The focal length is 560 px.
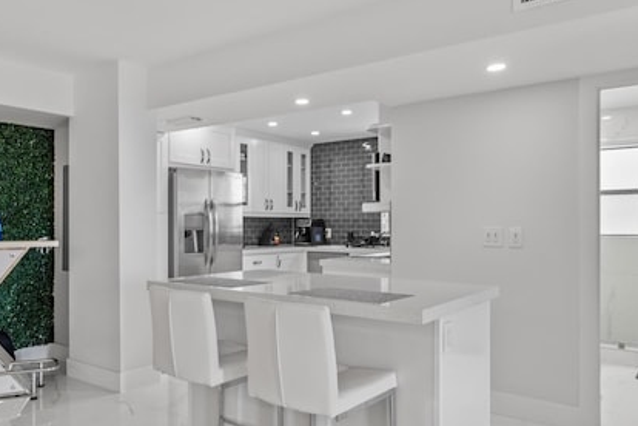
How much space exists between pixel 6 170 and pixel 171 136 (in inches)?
59.4

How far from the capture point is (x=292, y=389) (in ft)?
7.01

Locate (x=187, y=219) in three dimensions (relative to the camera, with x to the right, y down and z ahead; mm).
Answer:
(-1308, 70, 5455)

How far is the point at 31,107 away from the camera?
4163mm

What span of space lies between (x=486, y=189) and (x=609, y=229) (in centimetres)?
244

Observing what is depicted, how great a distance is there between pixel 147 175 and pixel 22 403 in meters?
1.87

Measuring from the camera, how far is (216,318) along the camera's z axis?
306 centimetres

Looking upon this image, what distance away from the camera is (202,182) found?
5.67 meters

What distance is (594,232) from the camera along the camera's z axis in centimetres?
340

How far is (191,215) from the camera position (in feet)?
18.0

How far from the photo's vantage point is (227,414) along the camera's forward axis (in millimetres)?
2946

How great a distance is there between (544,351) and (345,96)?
81.4 inches

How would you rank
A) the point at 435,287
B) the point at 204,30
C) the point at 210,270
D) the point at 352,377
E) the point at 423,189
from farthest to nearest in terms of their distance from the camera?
the point at 210,270 → the point at 423,189 → the point at 204,30 → the point at 435,287 → the point at 352,377

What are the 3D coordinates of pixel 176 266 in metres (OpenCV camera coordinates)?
(-1.39, 0.52, 5.33)

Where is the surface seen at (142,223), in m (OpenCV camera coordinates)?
(-1.37, 0.08, 4.25)

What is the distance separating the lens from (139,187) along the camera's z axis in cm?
426

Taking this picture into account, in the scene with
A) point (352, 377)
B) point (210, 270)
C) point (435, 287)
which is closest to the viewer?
point (352, 377)

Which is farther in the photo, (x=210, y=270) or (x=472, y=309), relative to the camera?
(x=210, y=270)

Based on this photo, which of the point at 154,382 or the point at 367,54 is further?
the point at 154,382

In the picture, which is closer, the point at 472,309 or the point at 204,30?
the point at 472,309

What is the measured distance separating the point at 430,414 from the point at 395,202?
2177mm

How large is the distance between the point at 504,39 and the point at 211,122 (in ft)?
8.77

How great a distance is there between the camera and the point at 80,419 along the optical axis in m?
3.49
